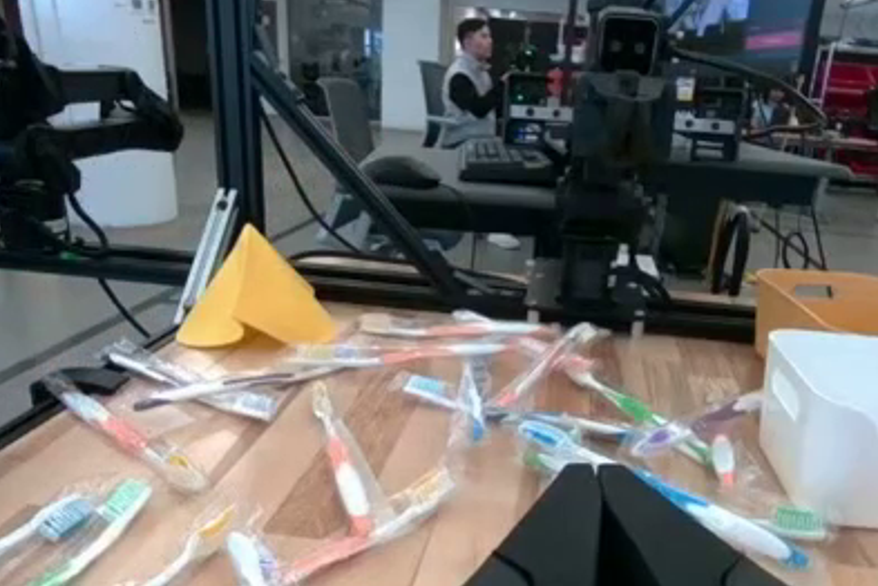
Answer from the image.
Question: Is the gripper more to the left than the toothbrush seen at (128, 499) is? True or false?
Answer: False

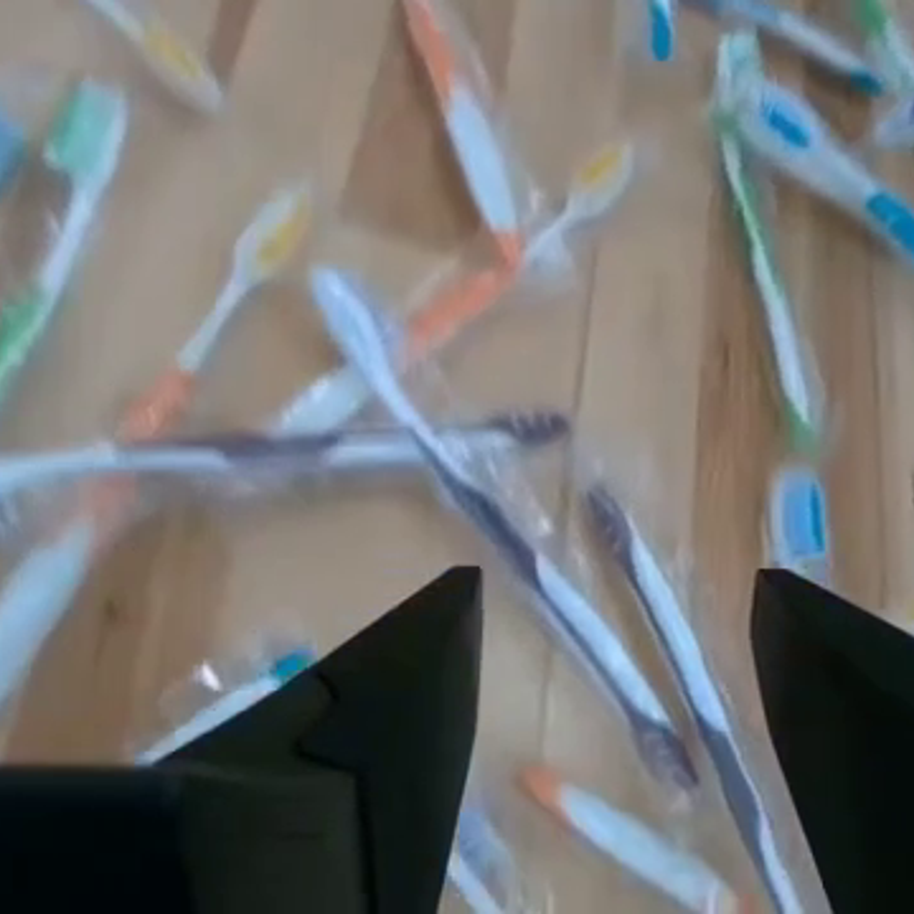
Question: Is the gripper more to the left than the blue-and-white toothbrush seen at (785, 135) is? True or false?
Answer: True

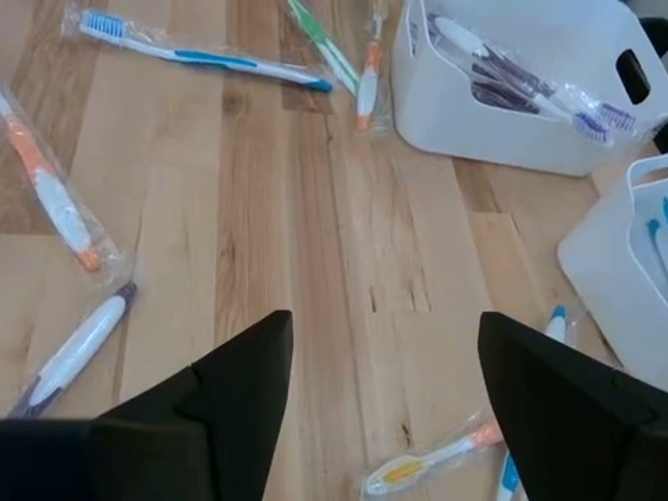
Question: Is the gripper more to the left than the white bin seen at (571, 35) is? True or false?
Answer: True

